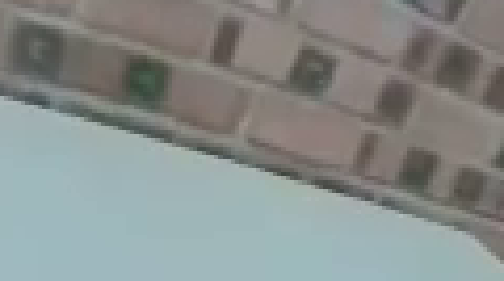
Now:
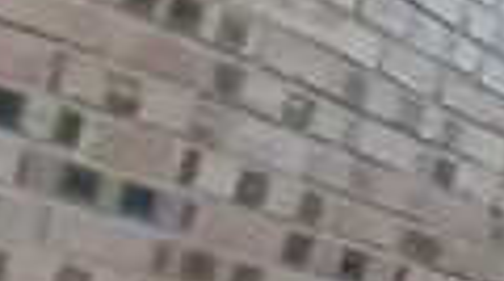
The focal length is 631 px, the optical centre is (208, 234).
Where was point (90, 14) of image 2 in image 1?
out of view
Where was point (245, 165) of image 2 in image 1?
out of view
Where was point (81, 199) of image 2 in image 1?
out of view
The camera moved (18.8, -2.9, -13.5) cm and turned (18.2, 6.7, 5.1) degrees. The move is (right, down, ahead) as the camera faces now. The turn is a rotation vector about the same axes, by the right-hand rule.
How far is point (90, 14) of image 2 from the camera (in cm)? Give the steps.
In image 1: out of view, so can't triangulate
Estimated depth ≈ 70.8 cm
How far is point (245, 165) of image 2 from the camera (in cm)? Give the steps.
In image 1: out of view, so can't triangulate
Estimated depth ≈ 81.1 cm
